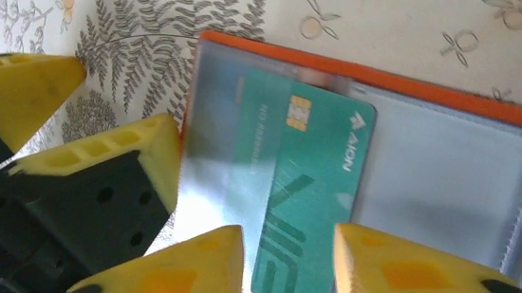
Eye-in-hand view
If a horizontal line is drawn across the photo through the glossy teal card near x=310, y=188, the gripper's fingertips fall below it.
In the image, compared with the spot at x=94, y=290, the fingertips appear higher.
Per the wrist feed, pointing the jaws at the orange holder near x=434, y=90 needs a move up.
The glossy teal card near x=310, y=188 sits 4.3 cm from the gripper's fingertips.
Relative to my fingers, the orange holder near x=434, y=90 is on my right.
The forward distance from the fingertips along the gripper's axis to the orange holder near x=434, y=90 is 3.1 cm.
